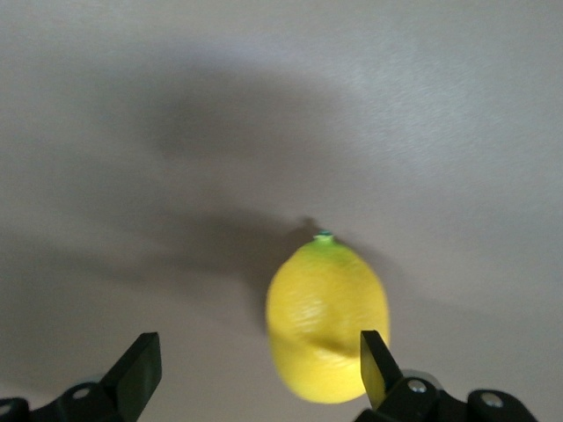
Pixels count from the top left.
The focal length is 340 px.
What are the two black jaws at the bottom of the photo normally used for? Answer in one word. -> Gripping
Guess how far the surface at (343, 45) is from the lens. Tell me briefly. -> 0.168 meters, roughly.
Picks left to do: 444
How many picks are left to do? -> 444 picks
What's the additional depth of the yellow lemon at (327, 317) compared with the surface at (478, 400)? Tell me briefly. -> by 0.052 meters
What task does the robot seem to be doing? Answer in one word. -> Grasping
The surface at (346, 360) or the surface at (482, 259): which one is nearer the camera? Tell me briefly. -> The surface at (346, 360), it seems.
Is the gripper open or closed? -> It is open
